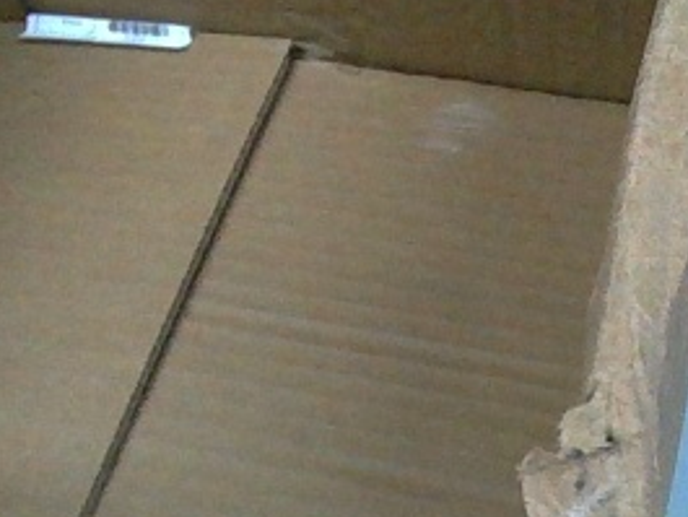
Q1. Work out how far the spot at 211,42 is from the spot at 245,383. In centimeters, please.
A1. roughly 13.7 centimeters

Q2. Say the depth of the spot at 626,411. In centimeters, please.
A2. Its depth is about 7.6 centimeters.

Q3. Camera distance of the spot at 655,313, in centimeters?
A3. It's 8.0 centimeters away.

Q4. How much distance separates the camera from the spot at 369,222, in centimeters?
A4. Its depth is about 33.3 centimeters.

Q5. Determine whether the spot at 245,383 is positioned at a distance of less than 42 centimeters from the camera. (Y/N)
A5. Y

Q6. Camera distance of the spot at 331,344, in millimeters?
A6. Approximately 311 millimeters.

